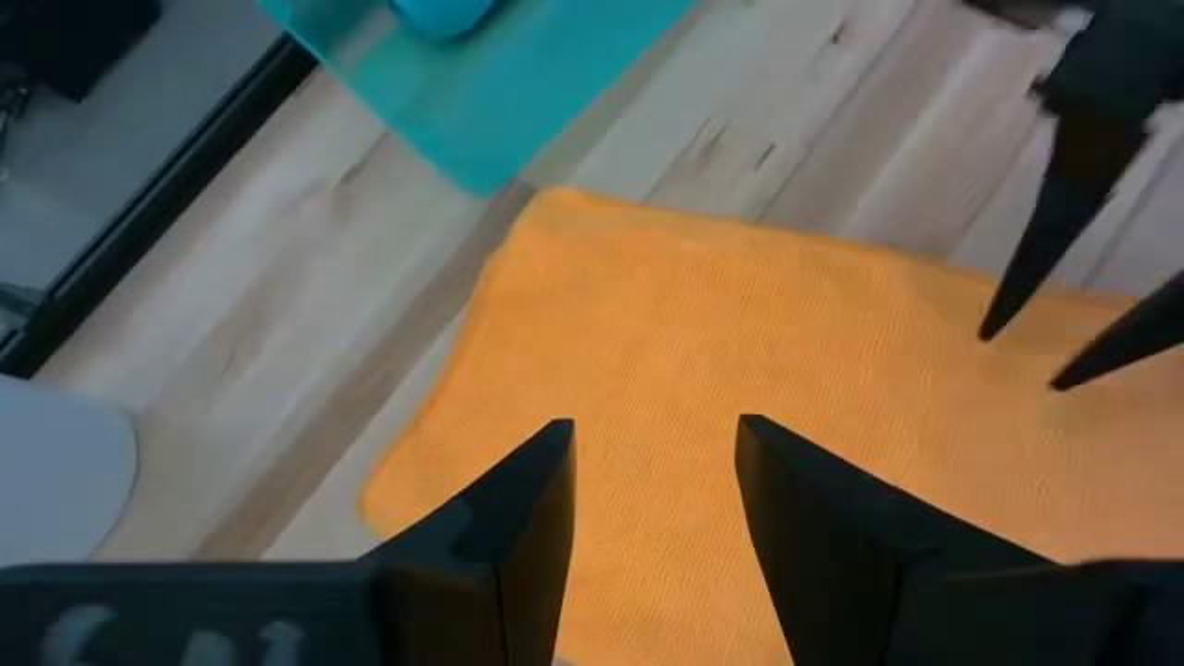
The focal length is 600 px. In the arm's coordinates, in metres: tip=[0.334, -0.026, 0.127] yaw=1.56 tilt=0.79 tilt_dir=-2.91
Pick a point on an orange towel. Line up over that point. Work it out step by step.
Orange towel: at (663, 320)
Going straight down, the gripper lands at: (710, 529)
Offset right in the picture ≈ -0.015 m
Offset up in the picture ≈ 0.093 m
Picture right, in the arm's axes = (cos(yaw), sin(yaw)) = (cos(1.56), sin(1.56)) = (0.011, 1.000)
Picture up, in the arm's axes = (-sin(yaw), cos(yaw)) = (-1.000, 0.011)
Move = offset right × picture right + offset up × picture up = -0.015 × (0.011, 1.000) + 0.093 × (-1.000, 0.011) = (-0.093, -0.014) m
Target = tip + move = (0.334, -0.026) + (-0.093, -0.014) = (0.241, -0.040) m
Length of the move = √((-0.093)² + (-0.014)²) = 0.094 m
Already lined up (within 0.02 m)? 0.094 ≥ 0.02, so no
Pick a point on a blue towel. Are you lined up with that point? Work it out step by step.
Blue towel: at (478, 95)
Going straight down, the gripper lands at: (710, 529)
Offset right in the picture ≈ -0.121 m
Offset up in the picture ≈ 0.256 m
Picture right, in the arm's axes = (cos(yaw), sin(yaw)) = (cos(1.56), sin(1.56)) = (0.011, 1.000)
Picture up, in the arm's axes = (-sin(yaw), cos(yaw)) = (-1.000, 0.011)
Move = offset right × picture right + offset up × picture up = -0.121 × (0.011, 1.000) + 0.256 × (-1.000, 0.011) = (-0.257, -0.118) m
Target = tip + move = (0.334, -0.026) + (-0.257, -0.118) = (0.077, -0.144) m
Length of the move = √((-0.257)² + (-0.118)²) = 0.283 m
Lined up (within 0.02 m)? 0.283 ≥ 0.02, so no
